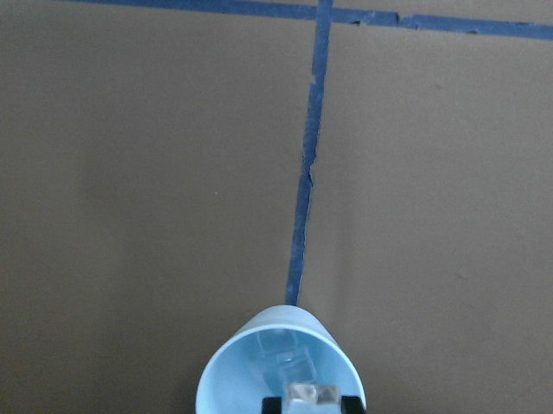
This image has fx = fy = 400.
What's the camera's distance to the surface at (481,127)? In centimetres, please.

The camera is 26.0 centimetres from the surface at (481,127).

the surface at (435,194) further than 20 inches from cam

no

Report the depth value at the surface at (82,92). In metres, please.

It's 0.272 metres away.

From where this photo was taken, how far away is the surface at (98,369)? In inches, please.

I'd say 10.6 inches.

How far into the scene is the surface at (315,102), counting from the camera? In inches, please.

Around 10.4 inches.

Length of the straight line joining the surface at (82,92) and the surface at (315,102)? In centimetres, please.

My estimate is 15.9 centimetres.

